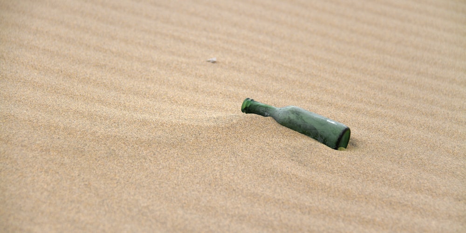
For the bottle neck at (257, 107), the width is 0.02m.
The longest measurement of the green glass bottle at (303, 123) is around 0.21m.
